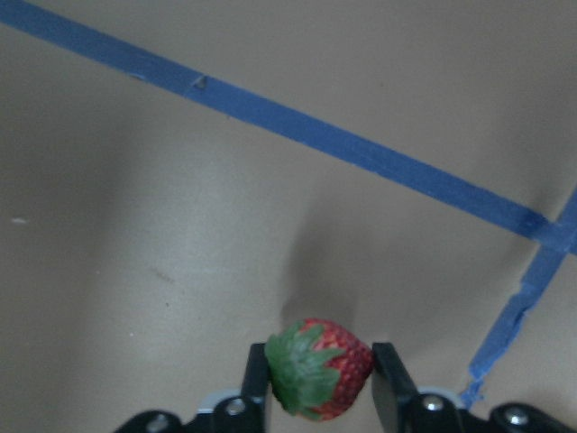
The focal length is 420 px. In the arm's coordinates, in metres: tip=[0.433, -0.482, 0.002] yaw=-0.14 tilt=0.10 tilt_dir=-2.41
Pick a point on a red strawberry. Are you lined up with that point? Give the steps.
Red strawberry: at (321, 365)
Where the gripper would land: (321, 368)
Gap right in the image: about -0.001 m
Gap up in the image: about 0.018 m
Image right, in the arm's axes = (cos(yaw), sin(yaw)) = (cos(-0.14), sin(-0.14)) = (0.990, -0.140)
Image up, in the arm's axes = (-sin(yaw), cos(yaw)) = (0.140, 0.990)
Move = gap right * image right + gap up * image up = -0.001 * (0.990, -0.140) + 0.018 * (0.140, 0.990) = (0.002, 0.018) m
Goal = tip + move = (0.433, -0.482) + (0.002, 0.018) = (0.435, -0.464) m
Length of the move = sqrt(0.002^2 + 0.018^2) = 0.018 m
Lined up (within 0.02 m)? 0.018 < 0.02, so yes
